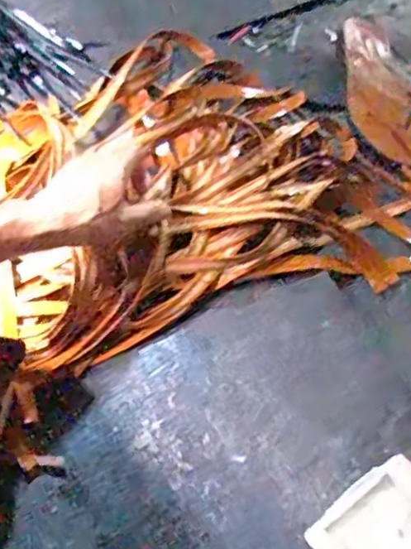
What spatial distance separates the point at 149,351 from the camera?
0.626 meters

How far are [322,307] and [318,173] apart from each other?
0.544 feet

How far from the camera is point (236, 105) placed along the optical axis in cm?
79.2

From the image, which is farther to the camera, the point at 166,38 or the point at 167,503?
the point at 166,38

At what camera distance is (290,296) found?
2.241ft

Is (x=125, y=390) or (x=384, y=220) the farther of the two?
(x=384, y=220)

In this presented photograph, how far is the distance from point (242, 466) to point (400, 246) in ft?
1.101

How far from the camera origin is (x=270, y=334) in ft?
2.160

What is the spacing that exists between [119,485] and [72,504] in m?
0.044

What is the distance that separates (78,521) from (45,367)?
5.62 inches

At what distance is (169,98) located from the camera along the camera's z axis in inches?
30.39

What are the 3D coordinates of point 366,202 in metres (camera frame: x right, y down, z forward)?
(0.182, -0.082, 0.778)

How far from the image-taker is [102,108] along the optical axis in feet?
2.490

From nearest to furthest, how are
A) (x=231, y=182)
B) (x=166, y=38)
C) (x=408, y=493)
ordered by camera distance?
(x=408, y=493)
(x=231, y=182)
(x=166, y=38)

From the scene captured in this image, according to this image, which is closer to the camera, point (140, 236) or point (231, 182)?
point (140, 236)

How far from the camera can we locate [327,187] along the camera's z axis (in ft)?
2.467

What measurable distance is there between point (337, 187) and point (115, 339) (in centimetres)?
32.0

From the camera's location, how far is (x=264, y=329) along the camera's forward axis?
2.163 ft

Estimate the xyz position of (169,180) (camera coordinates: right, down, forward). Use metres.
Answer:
(-0.039, -0.098, 0.690)

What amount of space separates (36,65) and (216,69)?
222 millimetres

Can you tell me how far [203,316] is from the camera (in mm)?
653

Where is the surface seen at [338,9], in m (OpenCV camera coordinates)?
(0.187, -0.379, 0.977)

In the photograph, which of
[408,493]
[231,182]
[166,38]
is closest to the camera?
[408,493]
